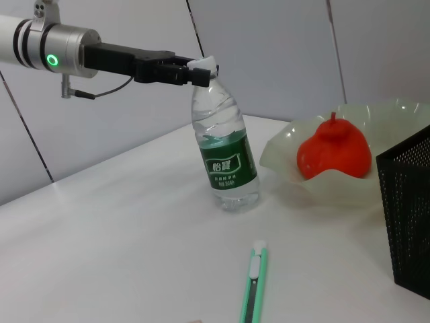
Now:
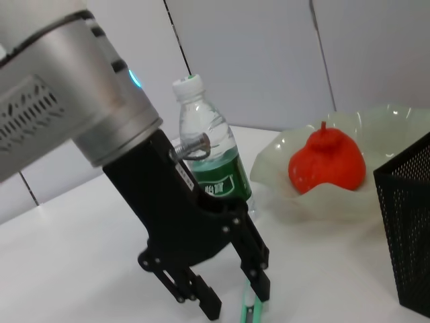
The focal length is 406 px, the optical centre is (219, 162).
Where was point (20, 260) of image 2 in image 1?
[36, 231]
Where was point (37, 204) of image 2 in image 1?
[52, 180]
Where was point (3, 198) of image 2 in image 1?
[20, 172]
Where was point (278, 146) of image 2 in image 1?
[288, 134]
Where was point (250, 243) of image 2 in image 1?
moved
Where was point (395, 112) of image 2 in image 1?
[403, 107]
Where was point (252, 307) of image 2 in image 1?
[256, 279]
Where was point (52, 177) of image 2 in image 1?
[67, 155]
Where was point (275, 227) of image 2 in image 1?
[281, 210]
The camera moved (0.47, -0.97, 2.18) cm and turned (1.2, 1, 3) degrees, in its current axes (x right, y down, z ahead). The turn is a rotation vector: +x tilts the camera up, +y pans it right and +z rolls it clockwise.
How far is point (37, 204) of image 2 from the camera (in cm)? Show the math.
Match in image 1: (52, 180)
Lens distortion: small
With the camera's turn undone = (52, 180) rotated by (-1.2, -1, -3) degrees = (45, 198)
Shift in x = 45 - 37 = 8 px, too small to triangulate
Depth by eye: about 81.1 cm
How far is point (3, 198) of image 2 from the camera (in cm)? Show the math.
Match in image 1: (20, 172)
Lens distortion: small
With the camera's turn undone = (20, 172) rotated by (-1.2, -1, -3) degrees = (12, 191)
Shift in x = 12 - 3 = 9 px, too small to triangulate
Depth by eye: about 77.9 cm
